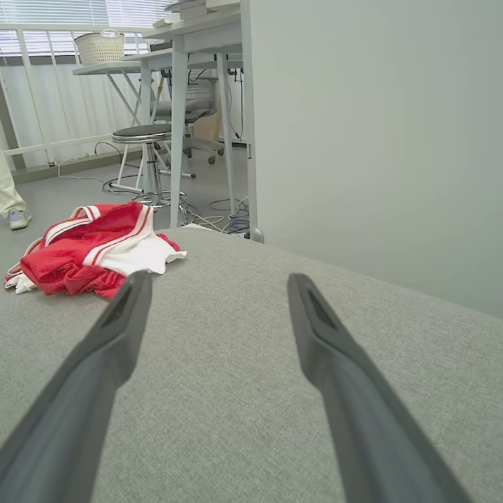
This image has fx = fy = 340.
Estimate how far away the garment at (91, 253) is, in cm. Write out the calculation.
True size ≈ 20.6 cm
Opposite edges: (15, 288), (152, 226)
Size in the image = √((152 − 15)² + (288 − 226)²) = 150 px
Distance = focal length × true size / size in the image = 340 × 20.6 / 150 = 46.7 cm
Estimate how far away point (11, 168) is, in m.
2.698
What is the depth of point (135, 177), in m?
2.585
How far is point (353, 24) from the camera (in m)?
0.535
